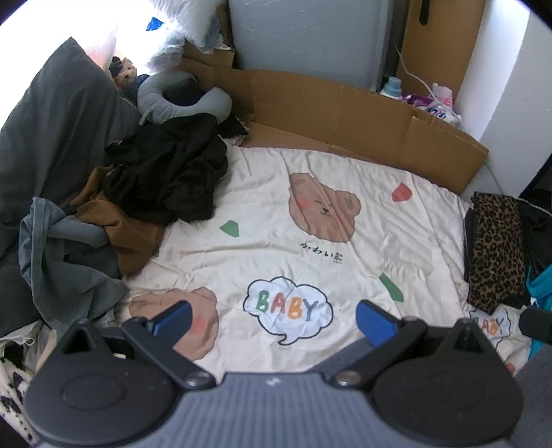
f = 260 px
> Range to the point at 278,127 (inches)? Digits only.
33.0
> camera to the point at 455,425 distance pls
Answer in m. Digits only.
0.033
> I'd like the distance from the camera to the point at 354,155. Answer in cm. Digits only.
75.2
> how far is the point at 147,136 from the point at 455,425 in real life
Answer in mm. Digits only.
779
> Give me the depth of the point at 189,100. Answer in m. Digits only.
0.700
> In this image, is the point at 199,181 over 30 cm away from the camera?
yes
